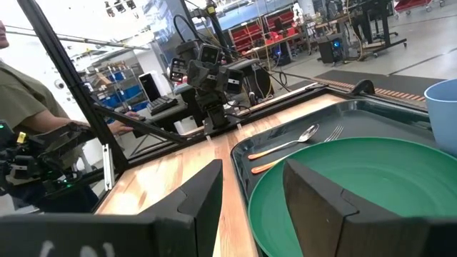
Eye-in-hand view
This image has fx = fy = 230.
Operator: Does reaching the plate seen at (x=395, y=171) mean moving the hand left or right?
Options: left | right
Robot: right
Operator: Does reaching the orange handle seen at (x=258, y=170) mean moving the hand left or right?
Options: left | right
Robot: right
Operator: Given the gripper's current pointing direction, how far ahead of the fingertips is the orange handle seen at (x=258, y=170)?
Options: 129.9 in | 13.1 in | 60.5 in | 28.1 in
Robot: 13.1 in
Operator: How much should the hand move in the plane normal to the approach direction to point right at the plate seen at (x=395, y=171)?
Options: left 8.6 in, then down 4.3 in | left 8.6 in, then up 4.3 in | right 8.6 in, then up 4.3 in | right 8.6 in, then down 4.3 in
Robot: right 8.6 in, then down 4.3 in
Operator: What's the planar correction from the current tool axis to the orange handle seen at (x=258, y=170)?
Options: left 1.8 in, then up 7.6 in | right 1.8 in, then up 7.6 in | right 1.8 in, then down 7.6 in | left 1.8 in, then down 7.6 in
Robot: right 1.8 in, then down 7.6 in
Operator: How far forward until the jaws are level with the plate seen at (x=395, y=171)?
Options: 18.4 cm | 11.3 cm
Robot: 18.4 cm
